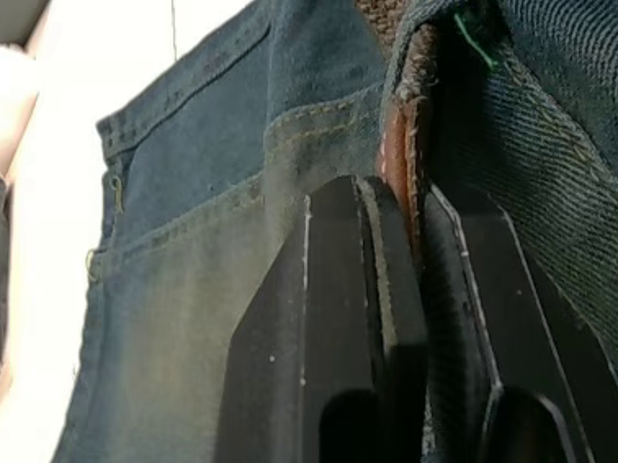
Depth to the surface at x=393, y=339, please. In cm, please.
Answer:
6.3 cm
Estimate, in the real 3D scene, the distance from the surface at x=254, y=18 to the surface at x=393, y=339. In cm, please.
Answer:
21.0 cm
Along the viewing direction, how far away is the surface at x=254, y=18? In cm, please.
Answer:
24.8 cm
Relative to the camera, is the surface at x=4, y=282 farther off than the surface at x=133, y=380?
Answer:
yes
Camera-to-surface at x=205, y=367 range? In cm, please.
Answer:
21.6 cm
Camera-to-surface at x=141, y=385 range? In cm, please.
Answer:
26.0 cm
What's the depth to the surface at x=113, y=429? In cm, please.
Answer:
27.1 cm
